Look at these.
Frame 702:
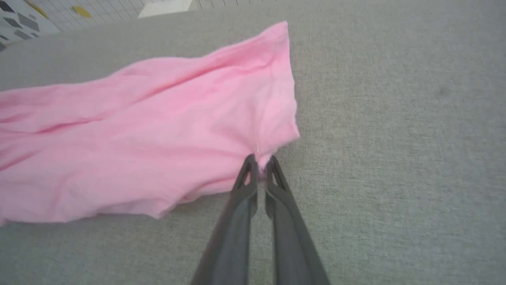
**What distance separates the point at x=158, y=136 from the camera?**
About 0.16 m.

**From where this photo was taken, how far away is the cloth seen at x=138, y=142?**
Roughly 0.16 m from the viewpoint.

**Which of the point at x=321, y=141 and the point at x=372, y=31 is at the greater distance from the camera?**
The point at x=372, y=31, by depth.

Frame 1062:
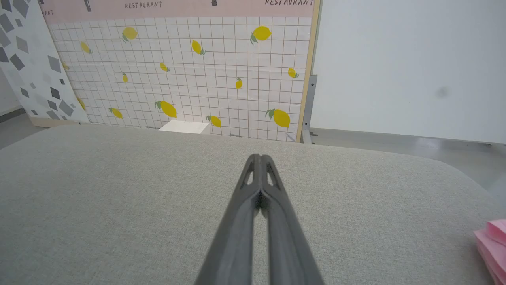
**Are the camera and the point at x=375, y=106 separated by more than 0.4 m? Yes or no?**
Yes

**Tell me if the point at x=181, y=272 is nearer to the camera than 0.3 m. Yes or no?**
Yes

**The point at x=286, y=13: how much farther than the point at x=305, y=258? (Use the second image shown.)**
It's 0.67 m deeper.

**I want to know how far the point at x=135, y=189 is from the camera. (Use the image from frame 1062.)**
The camera is 0.31 m from the point at x=135, y=189.

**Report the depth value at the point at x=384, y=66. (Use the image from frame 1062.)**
The camera is 0.89 m from the point at x=384, y=66.

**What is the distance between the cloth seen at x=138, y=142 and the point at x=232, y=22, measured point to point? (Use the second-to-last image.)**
The distance is about 0.20 m.

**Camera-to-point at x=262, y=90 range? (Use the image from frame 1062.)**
0.88 m or so.

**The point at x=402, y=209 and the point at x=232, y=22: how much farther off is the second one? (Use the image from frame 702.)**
0.13 m farther.

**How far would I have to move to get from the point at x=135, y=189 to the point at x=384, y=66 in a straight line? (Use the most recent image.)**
roughly 1.07 m

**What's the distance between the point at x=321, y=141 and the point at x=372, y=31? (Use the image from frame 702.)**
Looks like 0.14 m.

